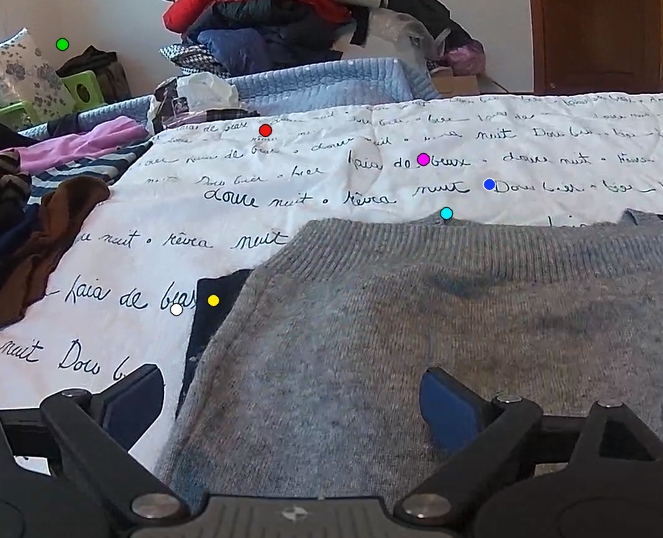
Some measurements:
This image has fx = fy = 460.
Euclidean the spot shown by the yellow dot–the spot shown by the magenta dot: 0.260 metres
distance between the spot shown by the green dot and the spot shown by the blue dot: 2.787 metres
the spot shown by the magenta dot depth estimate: 0.432 metres
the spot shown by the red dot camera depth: 0.592 metres
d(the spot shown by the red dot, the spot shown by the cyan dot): 0.346 metres
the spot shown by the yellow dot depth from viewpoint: 0.268 metres
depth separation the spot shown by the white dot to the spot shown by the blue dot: 0.078 metres
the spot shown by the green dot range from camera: 2.167 metres
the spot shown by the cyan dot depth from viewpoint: 0.328 metres
